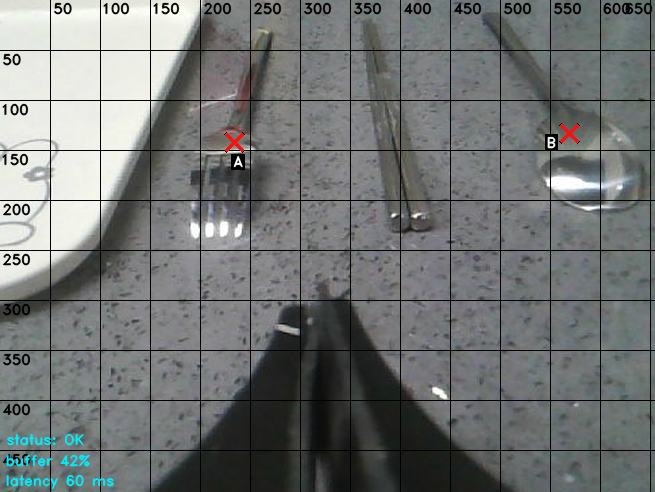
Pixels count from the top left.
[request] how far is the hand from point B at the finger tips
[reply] 18.1 centimeters
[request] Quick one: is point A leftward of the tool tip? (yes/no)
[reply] yes
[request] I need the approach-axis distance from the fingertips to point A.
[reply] 14.0 centimeters
